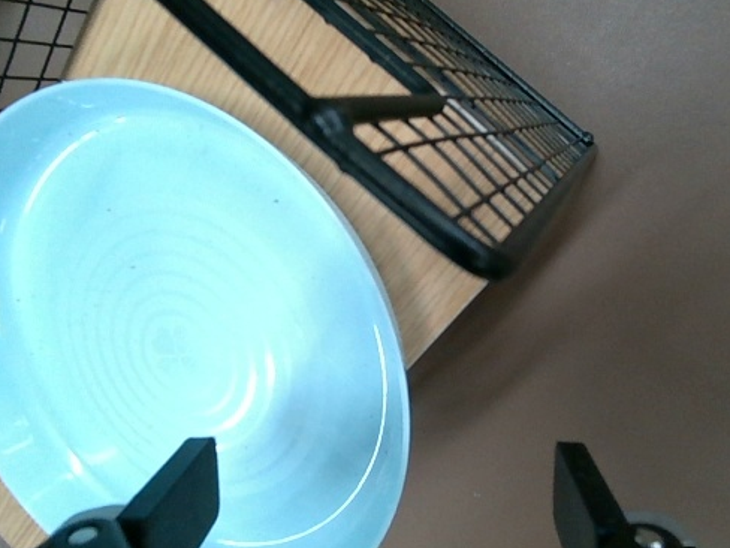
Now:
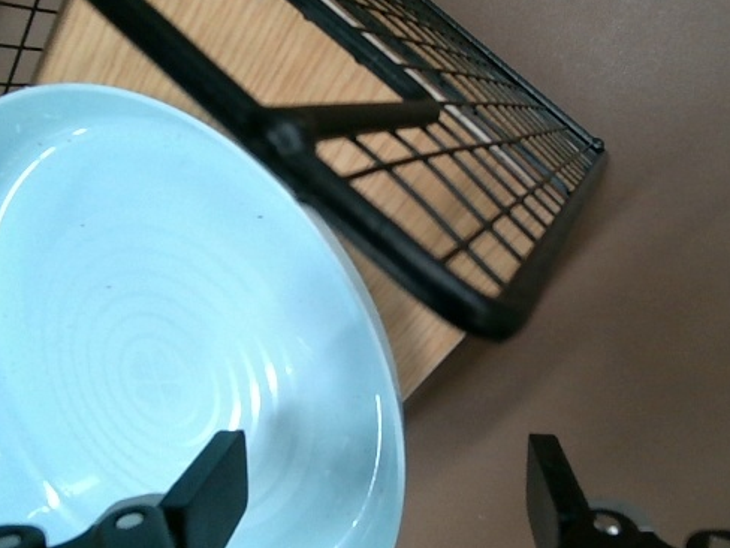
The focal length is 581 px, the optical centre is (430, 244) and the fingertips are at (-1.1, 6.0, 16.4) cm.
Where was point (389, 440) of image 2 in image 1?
[397, 401]
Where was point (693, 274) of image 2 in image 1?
[679, 263]
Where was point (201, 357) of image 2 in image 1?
[219, 331]
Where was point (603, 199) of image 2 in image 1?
[592, 189]
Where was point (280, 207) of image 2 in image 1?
[296, 190]
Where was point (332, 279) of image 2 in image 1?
[344, 256]
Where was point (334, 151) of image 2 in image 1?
[366, 133]
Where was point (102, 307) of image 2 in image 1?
[126, 286]
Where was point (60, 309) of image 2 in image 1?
[89, 288]
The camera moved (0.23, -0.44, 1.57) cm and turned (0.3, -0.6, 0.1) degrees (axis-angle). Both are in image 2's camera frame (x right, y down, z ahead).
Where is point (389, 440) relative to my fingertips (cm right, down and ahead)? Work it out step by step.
In image 1: (397, 401)
Lens distortion: small
With the camera's turn undone = (397, 401) rotated by (-0.3, 0.6, -0.1) degrees = (403, 404)
Shift in y = 404 − 440 = -36 px
Pixels from centre = 404 − 244 = 160 px
Depth = (focal length × move down − pixels from centre × move ahead) ÷ shift = (581 × (-0.44) − 160 × 1.57) ÷ (-36) = (-255.64 − 251.2) ÷ (-36) = -506.84 ÷ (-36) = 14.1 cm
Right of the camera = (x − centre x) × depth ÷ focal length = (389 − 430) × 14.1 ÷ 581 = -1.0 cm
Down from the camera = (y − centre y) × depth ÷ focal length = (440 − 244) × 14.1 ÷ 581 = 4.8 cm
Offset = (right, down, depth) − fingertips = (-1.0, 4.8, 14.1) − (-1.1, 6.0, 16.4) = (0.1, -1.2, -2.3) cm
Between the fingers? maybe
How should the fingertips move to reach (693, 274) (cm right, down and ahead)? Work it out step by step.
In image 1: (679, 263)
Lens distortion: small
With the camera's turn undone = (679, 263) rotated by (-0.3, 0.6, -0.1) degrees = (686, 266)
Shift in y = 266 − 274 = -8 px, too small to triangulate
Depth by eye ≈ 28.3 cm
Right of the camera = (x − centre x) × depth ÷ focal length = (693 − 430) × 28.3 ÷ 581 = 12.8 cm
Down from the camera = (y − centre y) × depth ÷ focal length = (274 − 244) × 28.3 ÷ 581 = 1.5 cm
Offset = (right, down, depth) − fingertips = (12.8, 1.5, 28.3) − (-1.1, 6.0, 16.4) = (13.9, -4.5, 11.9) cm
Between the fingers? no
